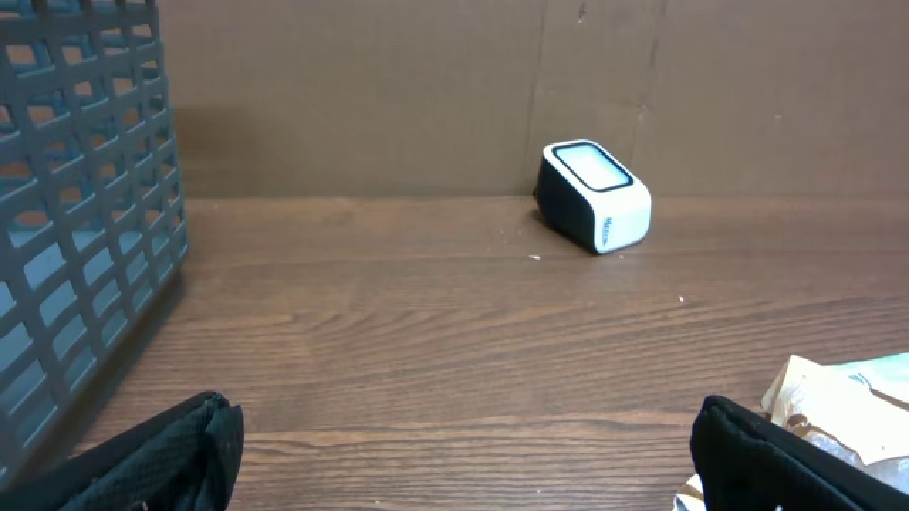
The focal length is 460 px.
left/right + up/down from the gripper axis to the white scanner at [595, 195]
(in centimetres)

Right by 14 cm, then down by 8 cm.

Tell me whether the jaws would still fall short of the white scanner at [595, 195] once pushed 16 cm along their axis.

Yes.

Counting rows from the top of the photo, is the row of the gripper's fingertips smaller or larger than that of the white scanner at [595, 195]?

Larger.

